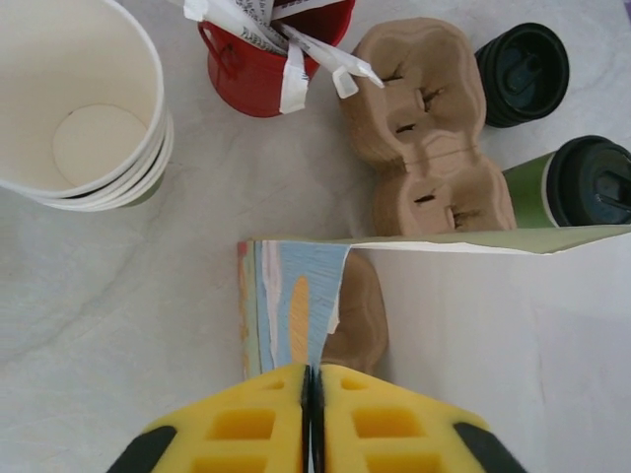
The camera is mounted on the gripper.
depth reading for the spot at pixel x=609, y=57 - 47.6 cm
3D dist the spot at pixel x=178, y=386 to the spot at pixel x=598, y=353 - 29.5 cm
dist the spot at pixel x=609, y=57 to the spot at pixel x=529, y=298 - 48.0 cm
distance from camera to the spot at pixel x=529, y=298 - 17.0 cm
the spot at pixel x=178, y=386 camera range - 32.4 cm
